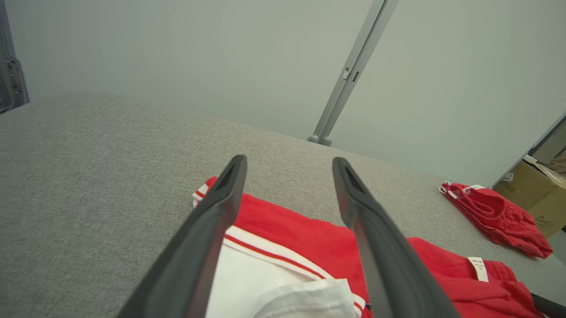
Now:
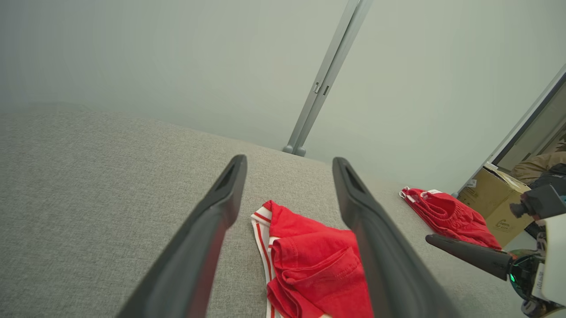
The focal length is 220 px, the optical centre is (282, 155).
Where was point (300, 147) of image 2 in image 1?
[326, 137]
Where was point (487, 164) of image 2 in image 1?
[526, 157]
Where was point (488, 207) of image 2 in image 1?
[526, 203]
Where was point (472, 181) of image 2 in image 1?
[508, 175]
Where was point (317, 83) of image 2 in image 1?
[347, 68]
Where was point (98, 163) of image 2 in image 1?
[133, 155]
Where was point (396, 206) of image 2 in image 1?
[437, 202]
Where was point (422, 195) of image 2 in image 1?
[464, 191]
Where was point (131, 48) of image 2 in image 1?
[157, 36]
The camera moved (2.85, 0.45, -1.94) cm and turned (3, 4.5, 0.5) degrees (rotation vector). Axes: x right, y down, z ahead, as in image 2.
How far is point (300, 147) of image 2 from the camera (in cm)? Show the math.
Match in image 1: (326, 137)
Lens distortion: small
With the camera's turn undone = (326, 137) rotated by (-3, -4.5, -0.5) degrees = (308, 148)
Parallax in x = 308 - 300 = 8 px, too small to triangulate
Depth ≈ 81.5 cm
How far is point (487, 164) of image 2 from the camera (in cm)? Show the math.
Match in image 1: (526, 157)
Lens distortion: too large to triangulate
Depth ≈ 111.1 cm
